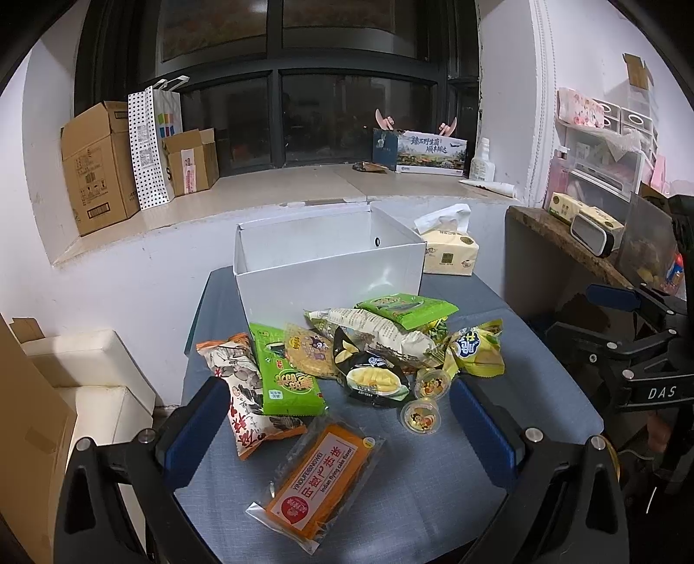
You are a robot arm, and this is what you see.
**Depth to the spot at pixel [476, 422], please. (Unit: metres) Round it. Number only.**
0.08

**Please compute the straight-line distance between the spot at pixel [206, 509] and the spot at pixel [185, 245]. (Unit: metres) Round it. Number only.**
0.52

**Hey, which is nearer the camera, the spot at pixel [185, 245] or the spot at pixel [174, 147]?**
spot at pixel [185, 245]

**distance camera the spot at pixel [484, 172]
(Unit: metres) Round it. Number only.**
0.76

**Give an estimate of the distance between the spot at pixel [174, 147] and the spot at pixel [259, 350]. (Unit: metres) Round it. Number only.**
0.74

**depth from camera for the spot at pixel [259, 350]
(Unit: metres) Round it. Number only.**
0.32

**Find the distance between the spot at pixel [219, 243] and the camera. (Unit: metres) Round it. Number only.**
0.54

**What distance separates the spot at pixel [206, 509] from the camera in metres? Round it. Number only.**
0.19

